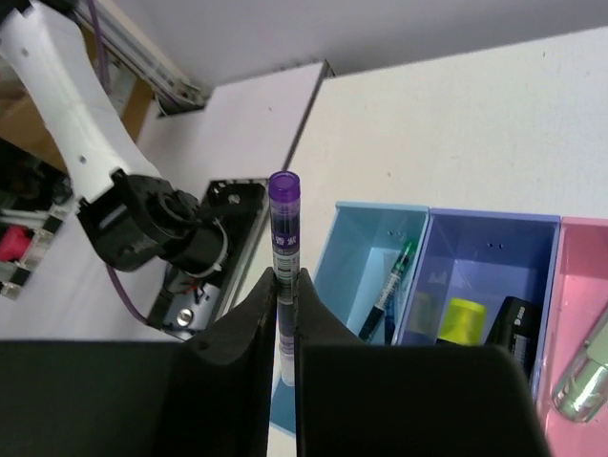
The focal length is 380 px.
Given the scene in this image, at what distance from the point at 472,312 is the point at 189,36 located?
548 millimetres

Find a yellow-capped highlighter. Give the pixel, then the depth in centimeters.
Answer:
[463, 319], 26.2 centimeters

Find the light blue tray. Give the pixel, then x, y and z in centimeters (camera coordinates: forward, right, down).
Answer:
(353,243), at (31.5, 4.2, 1.3)

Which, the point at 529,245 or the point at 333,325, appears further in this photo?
the point at 529,245

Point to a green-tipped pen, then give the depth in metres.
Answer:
(391, 285), 0.308 metres

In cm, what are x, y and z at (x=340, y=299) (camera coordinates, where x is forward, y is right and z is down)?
(30.9, 3.0, 5.9)

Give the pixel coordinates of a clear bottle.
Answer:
[582, 377]

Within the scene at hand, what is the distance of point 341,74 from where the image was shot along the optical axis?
0.534 meters

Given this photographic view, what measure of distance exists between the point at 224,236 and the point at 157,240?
0.325ft

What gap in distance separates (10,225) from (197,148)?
18.64 inches

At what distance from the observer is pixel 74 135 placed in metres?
0.339

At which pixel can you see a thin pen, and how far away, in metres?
[283, 214], 0.111 metres

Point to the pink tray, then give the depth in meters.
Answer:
(582,276), 0.251 meters

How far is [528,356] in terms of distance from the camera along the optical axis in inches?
8.95

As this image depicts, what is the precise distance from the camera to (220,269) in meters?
0.414

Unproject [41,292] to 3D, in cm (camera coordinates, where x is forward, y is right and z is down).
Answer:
(64.5, -45.9, 11.1)

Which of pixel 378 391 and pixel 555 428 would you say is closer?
pixel 378 391

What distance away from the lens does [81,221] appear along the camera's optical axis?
0.336 meters

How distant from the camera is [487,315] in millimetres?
269

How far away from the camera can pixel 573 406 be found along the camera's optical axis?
219 millimetres

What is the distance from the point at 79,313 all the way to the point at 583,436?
0.598 metres

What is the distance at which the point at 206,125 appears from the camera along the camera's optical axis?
1.974ft

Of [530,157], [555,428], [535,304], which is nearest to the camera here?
[555,428]
